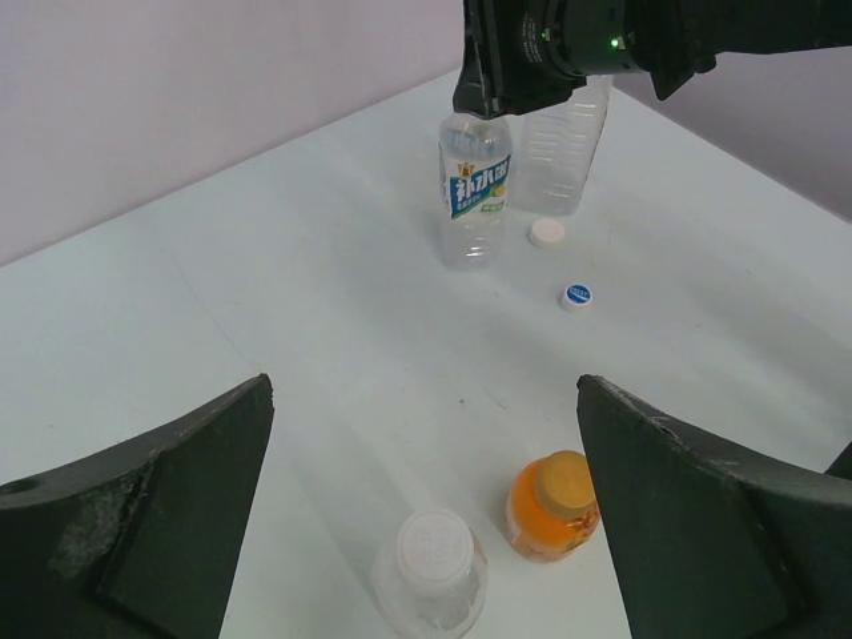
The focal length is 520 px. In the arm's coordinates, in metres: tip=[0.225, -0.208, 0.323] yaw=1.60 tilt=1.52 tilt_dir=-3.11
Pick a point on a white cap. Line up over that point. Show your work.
White cap: at (435, 539)
Spot straight below the gripper: (429, 527)
Error right in the picture: about 0.003 m
Error up in the picture: about -0.006 m
Picture right, in the arm's axes = (cos(yaw), sin(yaw)) = (cos(1.60), sin(1.60)) = (-0.029, 1.000)
Picture up, in the arm's axes = (-sin(yaw), cos(yaw)) = (-1.000, -0.029)
Move = error right * picture right + error up * picture up = 0.003 * (-0.029, 1.000) + (-0.006) * (-1.000, -0.029) = (0.006, 0.003) m
Target = tip + move = (0.225, -0.208) + (0.006, 0.003) = (0.231, -0.205) m
Distance to move = sqrt(0.006^2 + 0.003^2) = 0.007 m
Lined up already (within 0.02 m)? 0.007 < 0.02, so yes
